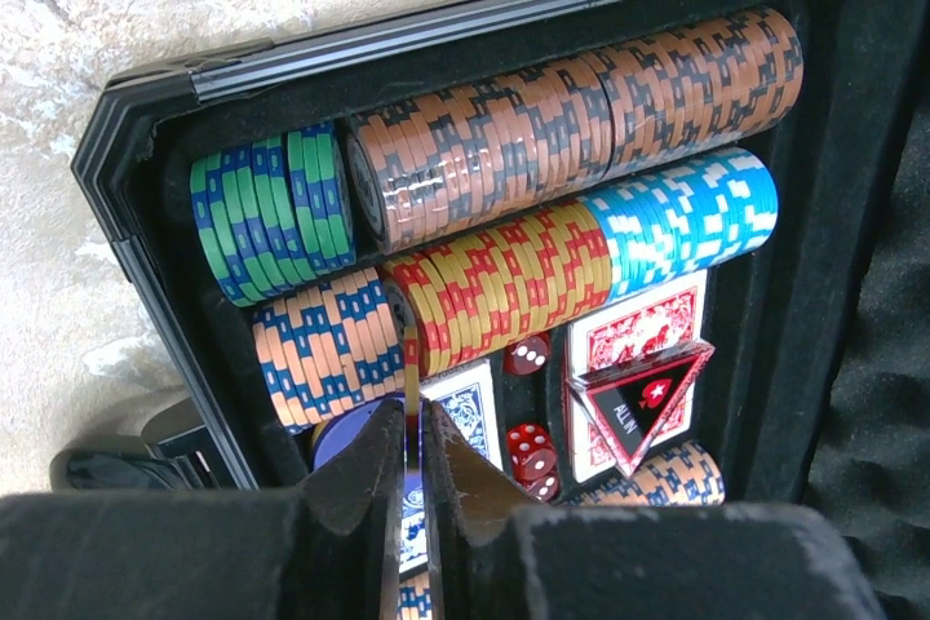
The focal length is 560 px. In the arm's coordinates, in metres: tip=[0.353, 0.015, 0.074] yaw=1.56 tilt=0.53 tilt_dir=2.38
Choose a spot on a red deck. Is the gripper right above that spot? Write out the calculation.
Red deck: at (637, 324)
Going straight down, the gripper lands at: (391, 384)
Offset right in the image: about 0.111 m
Offset up in the image: about -0.011 m, ignoring height (the point only appears above the landing spot because of the viewpoint)
Image right, in the arm's axes = (cos(yaw), sin(yaw)) = (cos(1.56), sin(1.56)) = (0.011, 1.000)
Image up, in the arm's axes = (-sin(yaw), cos(yaw)) = (-1.000, 0.011)
Move = offset right * image right + offset up * image up = 0.111 * (0.011, 1.000) + (-0.011) * (-1.000, 0.011) = (0.012, 0.111) m
Target = tip + move = (0.353, 0.015) + (0.012, 0.111) = (0.365, 0.126) m
Length of the move = sqrt(0.012^2 + 0.111^2) = 0.112 m
Lined up (within 0.02 m)? 0.112 >= 0.02, so no
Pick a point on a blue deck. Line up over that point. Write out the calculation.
Blue deck: at (469, 402)
Going straight down, the gripper lands at: (391, 384)
Offset right in the image: about 0.037 m
Offset up in the image: about -0.029 m
Image right, in the arm's axes = (cos(yaw), sin(yaw)) = (cos(1.56), sin(1.56)) = (0.011, 1.000)
Image up, in the arm's axes = (-sin(yaw), cos(yaw)) = (-1.000, 0.011)
Move = offset right * image right + offset up * image up = 0.037 * (0.011, 1.000) + (-0.029) * (-1.000, 0.011) = (0.029, 0.037) m
Target = tip + move = (0.353, 0.015) + (0.029, 0.037) = (0.382, 0.052) m
Length of the move = sqrt(0.029^2 + 0.037^2) = 0.047 m
Lined up before the move (within 0.02 m)? 0.047 >= 0.02, so no
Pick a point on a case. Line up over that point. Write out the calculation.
Case: at (140, 123)
Going straight down, the gripper lands at: (391, 384)
Offset right in the image: about -0.053 m
Offset up in the image: about 0.074 m
Image right, in the arm's axes = (cos(yaw), sin(yaw)) = (cos(1.56), sin(1.56)) = (0.011, 1.000)
Image up, in the arm's axes = (-sin(yaw), cos(yaw)) = (-1.000, 0.011)
Move = offset right * image right + offset up * image up = -0.053 * (0.011, 1.000) + 0.074 * (-1.000, 0.011) = (-0.075, -0.052) m
Target = tip + move = (0.353, 0.015) + (-0.075, -0.052) = (0.278, -0.037) m
Length of the move = sqrt((-0.075)^2 + (-0.052)^2) = 0.091 m
Lined up before the move (within 0.02 m)? 0.091 >= 0.02, so no
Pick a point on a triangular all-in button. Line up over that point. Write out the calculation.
Triangular all-in button: at (637, 394)
Going straight down, the gripper lands at: (391, 384)
Offset right in the image: about 0.112 m
Offset up in the image: about -0.041 m
Image right, in the arm's axes = (cos(yaw), sin(yaw)) = (cos(1.56), sin(1.56)) = (0.011, 1.000)
Image up, in the arm's axes = (-sin(yaw), cos(yaw)) = (-1.000, 0.011)
Move = offset right * image right + offset up * image up = 0.112 * (0.011, 1.000) + (-0.041) * (-1.000, 0.011) = (0.042, 0.112) m
Target = tip + move = (0.353, 0.015) + (0.042, 0.112) = (0.395, 0.127) m
Length of the move = sqrt(0.042^2 + 0.112^2) = 0.120 m
Lined up before the move (within 0.02 m)? 0.120 >= 0.02, so no
